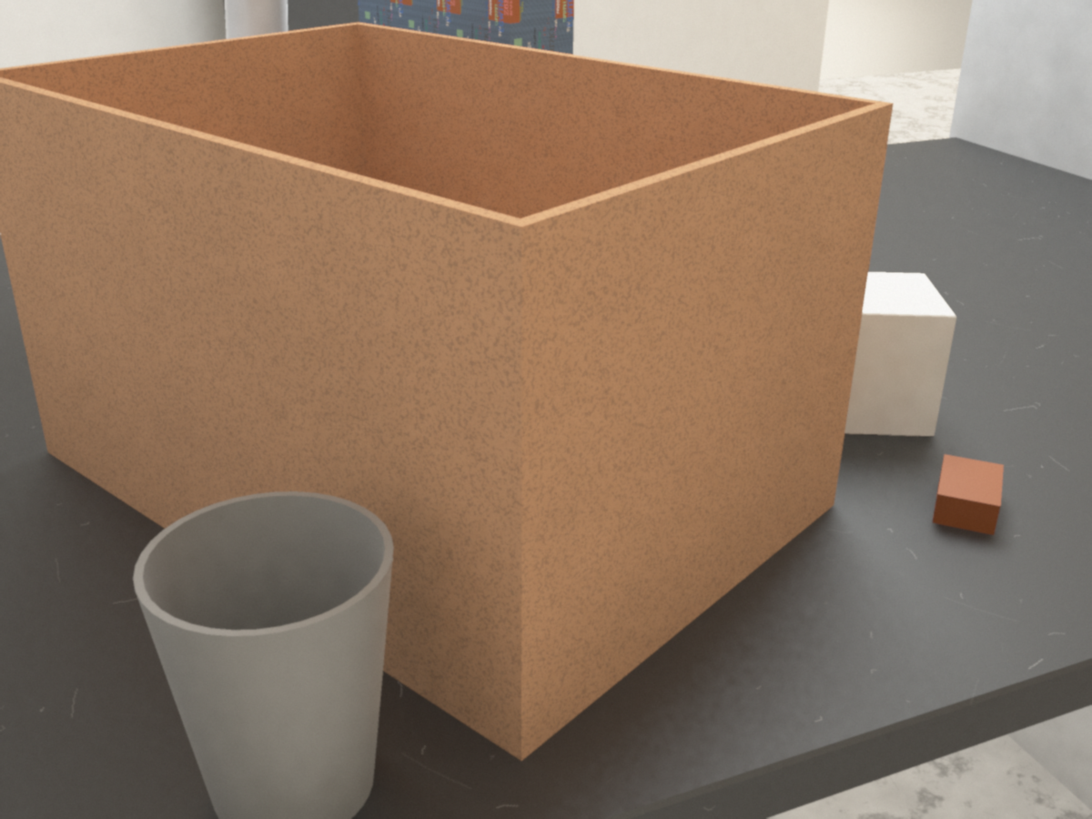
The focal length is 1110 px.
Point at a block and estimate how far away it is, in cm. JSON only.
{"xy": [968, 494], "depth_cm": 59.6}
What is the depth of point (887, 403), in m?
0.684
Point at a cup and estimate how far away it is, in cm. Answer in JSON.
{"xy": [284, 683], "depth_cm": 36.0}
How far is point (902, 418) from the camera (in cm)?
68.8
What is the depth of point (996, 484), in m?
0.606
